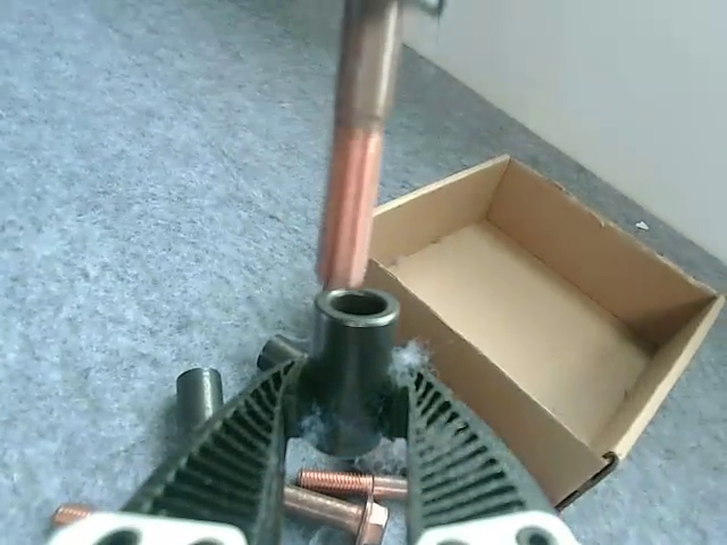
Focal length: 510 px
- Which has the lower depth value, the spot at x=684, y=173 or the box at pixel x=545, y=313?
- The box at pixel x=545, y=313
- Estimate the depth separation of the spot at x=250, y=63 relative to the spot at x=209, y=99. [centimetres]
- Roughly 6.0 cm
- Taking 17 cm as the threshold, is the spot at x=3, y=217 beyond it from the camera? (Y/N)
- Y
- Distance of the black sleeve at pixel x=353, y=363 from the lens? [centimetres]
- Roughly 10.5 cm
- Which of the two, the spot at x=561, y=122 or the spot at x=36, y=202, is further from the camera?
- The spot at x=561, y=122
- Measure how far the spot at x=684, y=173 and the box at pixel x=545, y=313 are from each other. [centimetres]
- Roughly 20.5 cm
